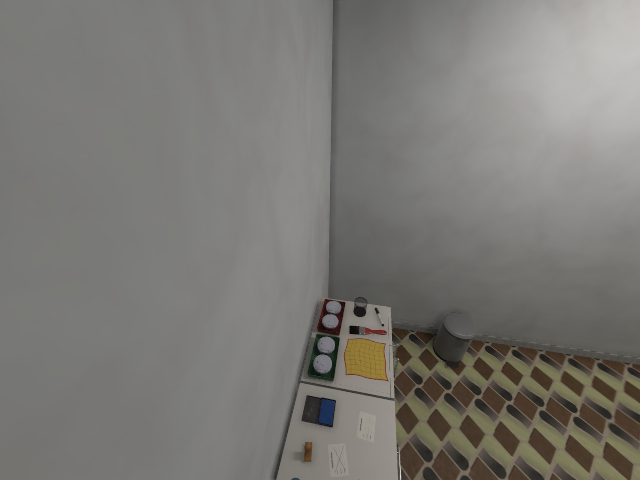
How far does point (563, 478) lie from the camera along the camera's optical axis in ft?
5.209

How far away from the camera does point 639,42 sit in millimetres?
1122

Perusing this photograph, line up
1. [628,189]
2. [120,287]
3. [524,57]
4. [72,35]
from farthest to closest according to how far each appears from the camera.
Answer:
[628,189]
[524,57]
[120,287]
[72,35]

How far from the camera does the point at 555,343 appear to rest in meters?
2.219

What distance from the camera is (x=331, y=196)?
1.821 m

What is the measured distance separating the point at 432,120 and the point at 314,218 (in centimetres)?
86.6

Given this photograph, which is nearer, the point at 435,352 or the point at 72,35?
the point at 72,35

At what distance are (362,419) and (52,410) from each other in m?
1.239

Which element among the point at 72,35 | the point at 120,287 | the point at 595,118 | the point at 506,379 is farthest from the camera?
the point at 506,379

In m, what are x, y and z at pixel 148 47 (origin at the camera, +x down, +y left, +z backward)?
(-0.209, 0.186, -0.279)

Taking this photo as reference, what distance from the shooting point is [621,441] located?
5.701 feet

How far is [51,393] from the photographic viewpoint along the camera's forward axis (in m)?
0.221

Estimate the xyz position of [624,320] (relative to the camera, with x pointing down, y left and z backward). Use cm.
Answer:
(61.1, -231.0, -195.4)

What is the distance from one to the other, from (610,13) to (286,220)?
1.629m

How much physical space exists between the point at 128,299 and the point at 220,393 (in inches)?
13.34

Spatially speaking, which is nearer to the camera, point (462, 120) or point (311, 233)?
point (311, 233)

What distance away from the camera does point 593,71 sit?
1.202 metres

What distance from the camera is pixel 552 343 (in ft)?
7.302

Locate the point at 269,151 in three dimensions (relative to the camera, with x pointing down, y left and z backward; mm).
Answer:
(-222, 126, -645)

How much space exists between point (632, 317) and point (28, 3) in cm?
317.1

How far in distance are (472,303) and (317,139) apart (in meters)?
1.870

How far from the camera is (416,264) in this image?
201.8 cm

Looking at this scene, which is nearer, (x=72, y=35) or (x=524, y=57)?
(x=72, y=35)
